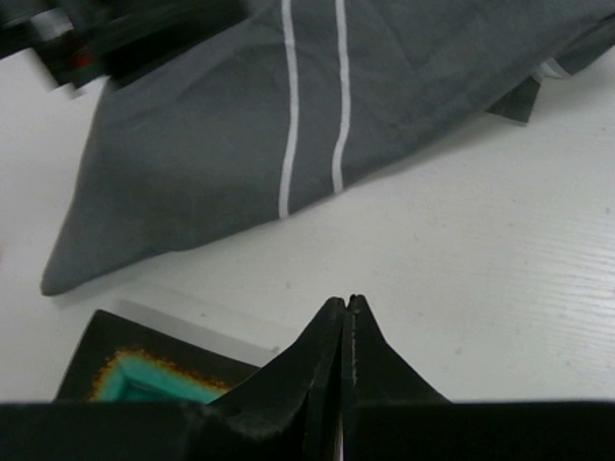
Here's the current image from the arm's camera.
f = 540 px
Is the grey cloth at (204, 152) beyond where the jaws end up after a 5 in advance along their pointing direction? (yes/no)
yes
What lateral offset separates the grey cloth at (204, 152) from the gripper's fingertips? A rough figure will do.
Around 13 cm left.
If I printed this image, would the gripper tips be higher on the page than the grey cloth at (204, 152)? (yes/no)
No.
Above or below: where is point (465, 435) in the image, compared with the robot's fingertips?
Point (465, 435) appears below the robot's fingertips in the image.
